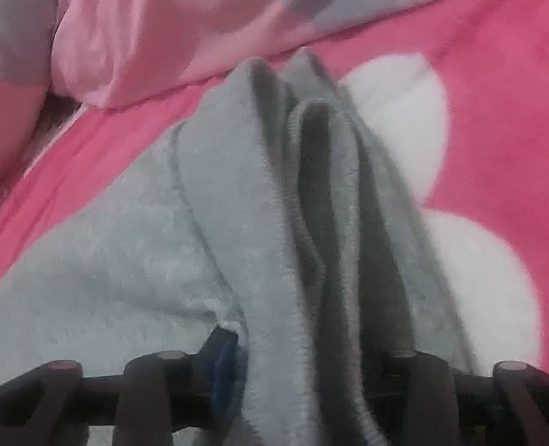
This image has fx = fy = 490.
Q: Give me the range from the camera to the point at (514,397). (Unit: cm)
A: 7.3 centimetres
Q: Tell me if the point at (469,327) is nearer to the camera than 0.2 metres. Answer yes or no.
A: Yes
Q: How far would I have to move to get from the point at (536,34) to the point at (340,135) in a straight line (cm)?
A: 9.1 centimetres
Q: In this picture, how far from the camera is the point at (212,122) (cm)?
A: 15.5 centimetres
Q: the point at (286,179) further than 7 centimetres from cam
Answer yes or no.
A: Yes
